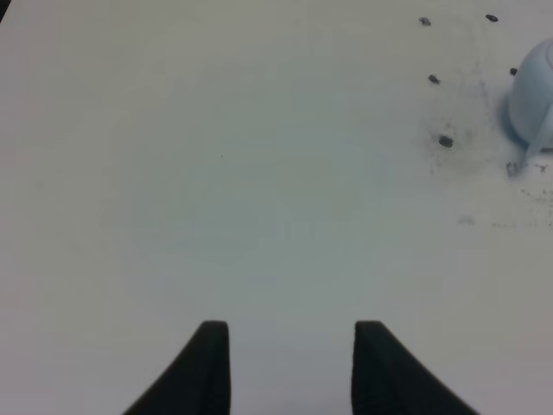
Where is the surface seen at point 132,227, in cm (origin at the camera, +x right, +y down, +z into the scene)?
(-10.0, 1.6, 36.8)

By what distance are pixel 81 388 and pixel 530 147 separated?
0.340 meters

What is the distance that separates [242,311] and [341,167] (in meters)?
0.134

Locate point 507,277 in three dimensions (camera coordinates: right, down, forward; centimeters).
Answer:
(15.0, 4.7, 34.4)

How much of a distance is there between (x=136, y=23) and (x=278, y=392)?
35.1 centimetres

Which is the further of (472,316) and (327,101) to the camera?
(327,101)

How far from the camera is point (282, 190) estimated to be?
0.384 m

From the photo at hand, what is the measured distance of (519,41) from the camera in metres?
0.461

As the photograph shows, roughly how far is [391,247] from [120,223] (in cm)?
18.8

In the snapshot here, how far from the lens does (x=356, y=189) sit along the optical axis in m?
0.383

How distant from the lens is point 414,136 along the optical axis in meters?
0.411

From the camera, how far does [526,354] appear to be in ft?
1.038

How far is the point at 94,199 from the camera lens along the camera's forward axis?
38.1 cm

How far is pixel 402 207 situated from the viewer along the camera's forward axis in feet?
1.229

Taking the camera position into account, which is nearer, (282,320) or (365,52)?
(282,320)

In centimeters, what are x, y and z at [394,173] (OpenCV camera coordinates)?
(8.8, -2.4, 39.2)

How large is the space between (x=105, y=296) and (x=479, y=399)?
234mm

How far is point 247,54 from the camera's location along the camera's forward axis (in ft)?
1.512

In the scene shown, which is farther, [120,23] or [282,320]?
[120,23]

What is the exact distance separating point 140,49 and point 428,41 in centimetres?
25.2

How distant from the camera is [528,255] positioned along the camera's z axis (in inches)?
13.94
